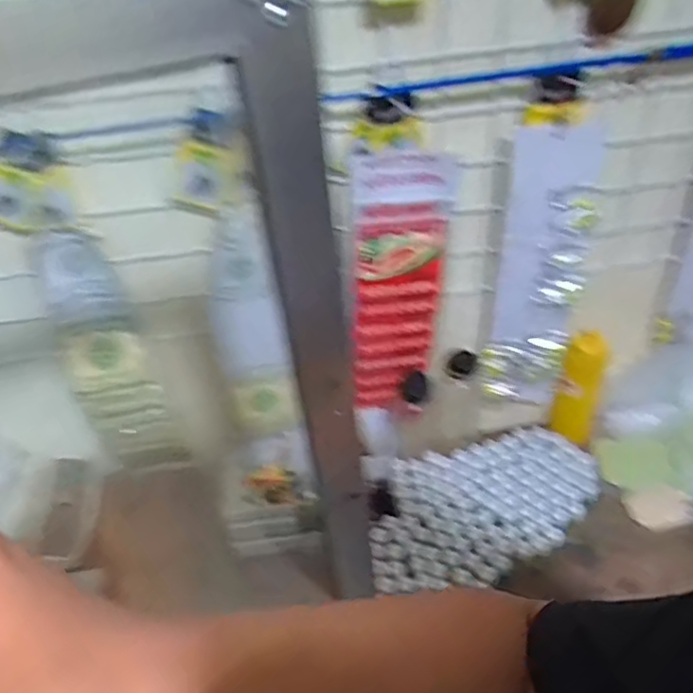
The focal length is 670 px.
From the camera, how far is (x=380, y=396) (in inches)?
35.59

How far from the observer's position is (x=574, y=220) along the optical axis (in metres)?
0.733

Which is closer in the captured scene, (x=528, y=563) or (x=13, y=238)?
(x=13, y=238)

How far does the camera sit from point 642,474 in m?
1.010

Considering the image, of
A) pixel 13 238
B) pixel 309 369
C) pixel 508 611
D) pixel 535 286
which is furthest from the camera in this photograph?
pixel 535 286

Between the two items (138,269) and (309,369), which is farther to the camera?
(138,269)

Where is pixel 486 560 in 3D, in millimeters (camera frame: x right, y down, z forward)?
(172, 264, 827)

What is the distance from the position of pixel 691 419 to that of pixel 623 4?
1.828ft

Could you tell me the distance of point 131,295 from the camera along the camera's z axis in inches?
28.84

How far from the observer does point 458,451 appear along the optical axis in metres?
0.945

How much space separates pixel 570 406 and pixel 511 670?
64.4 cm

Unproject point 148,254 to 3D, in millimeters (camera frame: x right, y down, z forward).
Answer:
(-208, -97, 703)

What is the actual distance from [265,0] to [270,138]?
48 millimetres

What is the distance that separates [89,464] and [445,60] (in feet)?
2.266

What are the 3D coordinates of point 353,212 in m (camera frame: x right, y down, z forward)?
(0.008, -0.143, 0.719)

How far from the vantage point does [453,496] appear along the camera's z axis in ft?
2.927

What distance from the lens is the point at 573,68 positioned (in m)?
0.646

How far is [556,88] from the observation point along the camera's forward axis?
2.194 ft

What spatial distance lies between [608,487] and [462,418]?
0.214 m

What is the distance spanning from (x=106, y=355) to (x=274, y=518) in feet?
0.944

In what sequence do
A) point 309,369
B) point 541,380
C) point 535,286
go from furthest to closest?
point 541,380, point 535,286, point 309,369

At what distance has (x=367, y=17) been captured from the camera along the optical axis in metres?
0.620

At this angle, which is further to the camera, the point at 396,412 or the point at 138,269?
the point at 396,412
